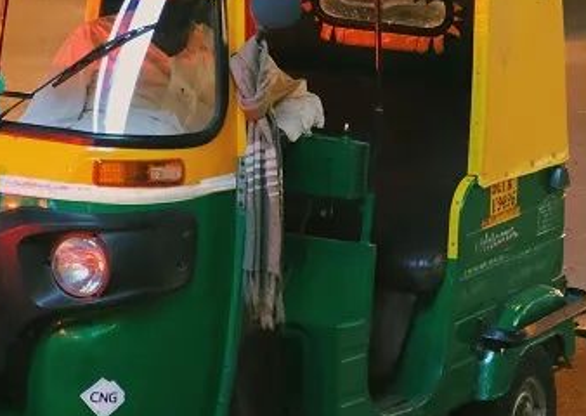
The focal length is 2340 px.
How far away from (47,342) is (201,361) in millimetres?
410

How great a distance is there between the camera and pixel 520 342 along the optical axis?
6.58 m

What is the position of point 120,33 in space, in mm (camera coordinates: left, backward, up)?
(417, -5645, 421)

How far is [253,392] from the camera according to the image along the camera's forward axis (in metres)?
6.03

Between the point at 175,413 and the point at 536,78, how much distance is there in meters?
1.68

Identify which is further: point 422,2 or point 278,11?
point 422,2

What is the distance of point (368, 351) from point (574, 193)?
417 centimetres

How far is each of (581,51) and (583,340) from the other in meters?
6.16

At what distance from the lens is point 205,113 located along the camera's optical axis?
18.6ft

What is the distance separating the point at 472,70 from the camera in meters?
6.63

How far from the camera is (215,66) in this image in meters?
5.64

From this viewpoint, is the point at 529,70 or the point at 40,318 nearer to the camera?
the point at 40,318

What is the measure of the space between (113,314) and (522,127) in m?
1.65

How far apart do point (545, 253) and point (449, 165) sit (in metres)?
0.44

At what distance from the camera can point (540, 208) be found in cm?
683

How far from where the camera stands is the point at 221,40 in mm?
5612

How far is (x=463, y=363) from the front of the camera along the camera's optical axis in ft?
21.3

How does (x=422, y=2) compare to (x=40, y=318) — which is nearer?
(x=40, y=318)

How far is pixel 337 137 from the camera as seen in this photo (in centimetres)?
601

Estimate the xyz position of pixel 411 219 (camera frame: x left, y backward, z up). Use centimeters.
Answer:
(-33, -661, -3)

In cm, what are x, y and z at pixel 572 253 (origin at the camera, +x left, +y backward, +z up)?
(-111, -929, -18)
